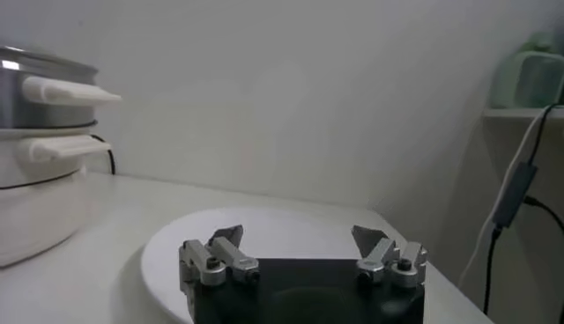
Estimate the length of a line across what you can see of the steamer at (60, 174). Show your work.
Real size ≈ 21.2 cm
Endpoints: (60, 58), (60, 240)
Apparent size = 240 − 58 = 182 px
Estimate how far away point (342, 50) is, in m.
0.65
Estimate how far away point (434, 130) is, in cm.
70.2
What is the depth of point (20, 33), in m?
0.62
